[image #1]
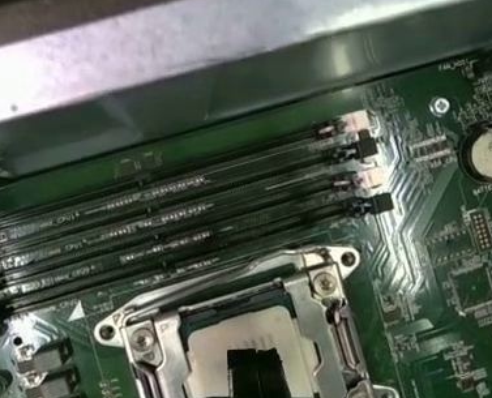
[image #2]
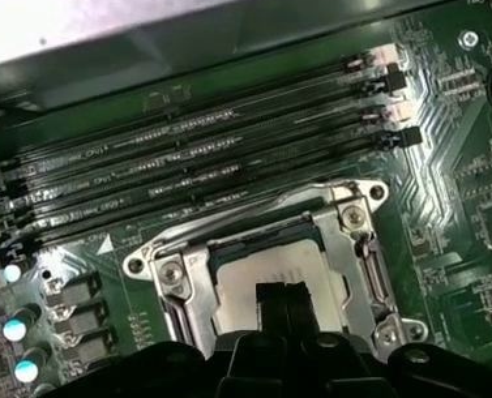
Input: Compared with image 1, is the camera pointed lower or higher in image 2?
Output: lower
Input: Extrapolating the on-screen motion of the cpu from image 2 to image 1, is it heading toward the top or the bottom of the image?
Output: the bottom
